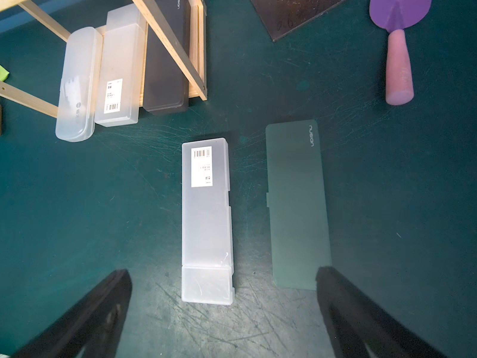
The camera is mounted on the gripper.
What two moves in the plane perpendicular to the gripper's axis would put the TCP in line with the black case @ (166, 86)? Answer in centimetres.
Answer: left 8.6 cm and up 5.6 cm
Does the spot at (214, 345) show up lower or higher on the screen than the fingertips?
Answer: lower
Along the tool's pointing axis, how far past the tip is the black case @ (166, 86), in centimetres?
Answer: around 27.6 cm
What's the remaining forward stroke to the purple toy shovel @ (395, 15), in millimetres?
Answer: around 283 mm
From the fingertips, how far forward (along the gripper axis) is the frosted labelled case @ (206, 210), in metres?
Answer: around 0.173 m
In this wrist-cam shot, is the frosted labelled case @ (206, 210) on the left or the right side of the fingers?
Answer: left
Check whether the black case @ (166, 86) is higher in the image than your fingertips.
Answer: yes
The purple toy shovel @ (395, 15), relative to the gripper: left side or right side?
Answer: right
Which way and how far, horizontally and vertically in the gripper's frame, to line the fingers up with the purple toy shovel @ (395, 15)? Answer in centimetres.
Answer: right 24.7 cm and up 14.3 cm
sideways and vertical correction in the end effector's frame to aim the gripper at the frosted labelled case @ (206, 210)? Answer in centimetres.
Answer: left 2.0 cm and down 9.1 cm
